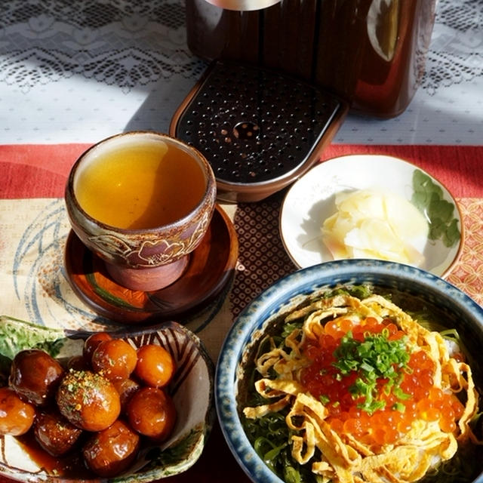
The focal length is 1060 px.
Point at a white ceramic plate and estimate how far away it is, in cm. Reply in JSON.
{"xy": [352, 179], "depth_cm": 67.4}
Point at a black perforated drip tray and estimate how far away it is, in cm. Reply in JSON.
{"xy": [253, 122], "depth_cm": 68.6}
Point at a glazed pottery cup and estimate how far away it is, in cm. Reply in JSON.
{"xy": [142, 205], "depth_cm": 63.1}
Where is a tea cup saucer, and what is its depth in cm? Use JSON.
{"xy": [163, 299], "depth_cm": 61.8}
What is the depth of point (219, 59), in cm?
72.6
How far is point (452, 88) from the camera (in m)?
0.767
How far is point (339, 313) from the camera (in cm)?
57.9
